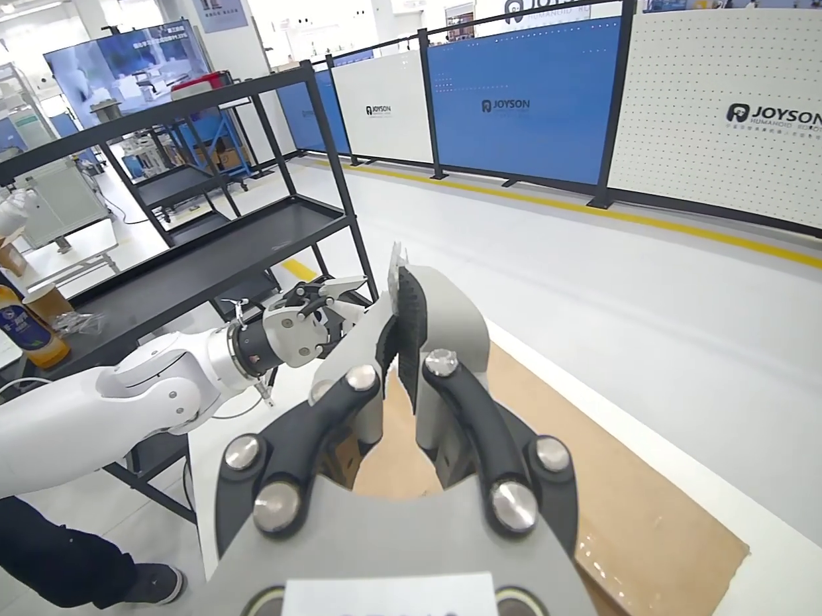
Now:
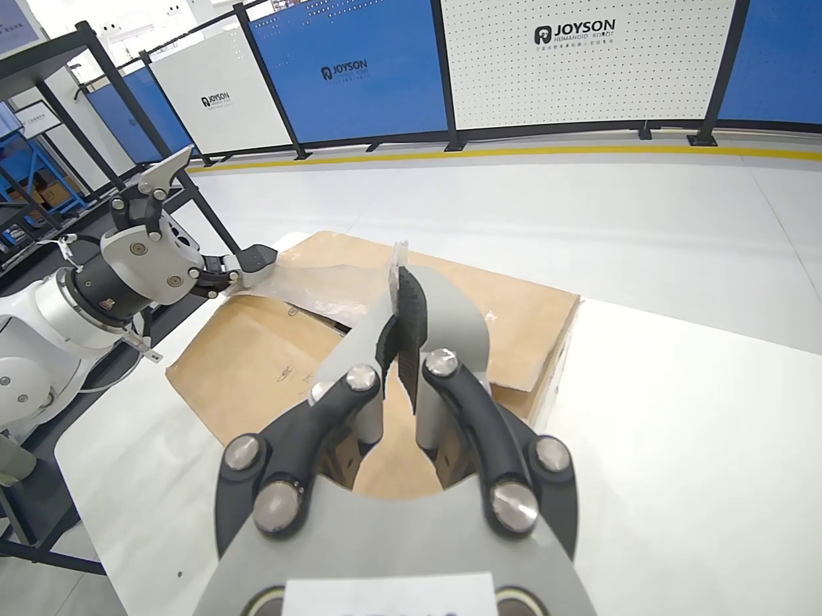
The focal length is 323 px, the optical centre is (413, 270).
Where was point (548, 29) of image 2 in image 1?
[745, 108]
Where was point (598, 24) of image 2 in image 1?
[807, 115]
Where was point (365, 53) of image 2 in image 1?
[529, 93]
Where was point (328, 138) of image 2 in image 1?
[469, 166]
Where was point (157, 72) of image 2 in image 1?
[336, 76]
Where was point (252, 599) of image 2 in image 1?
on the gripper
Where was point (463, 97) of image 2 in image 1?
[626, 155]
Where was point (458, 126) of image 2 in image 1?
[610, 183]
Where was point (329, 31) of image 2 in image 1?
[499, 67]
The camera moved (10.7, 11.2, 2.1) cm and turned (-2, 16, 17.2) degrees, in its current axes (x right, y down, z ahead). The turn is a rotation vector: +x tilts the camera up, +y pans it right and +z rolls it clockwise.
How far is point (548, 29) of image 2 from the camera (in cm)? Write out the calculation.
Match in image 1: (745, 108)
Lens distortion: too large to triangulate
Depth by eye ≈ 166.5 cm
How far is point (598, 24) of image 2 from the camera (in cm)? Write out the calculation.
Match in image 1: (807, 115)
Lens distortion: too large to triangulate
Depth by eye ≈ 156.6 cm
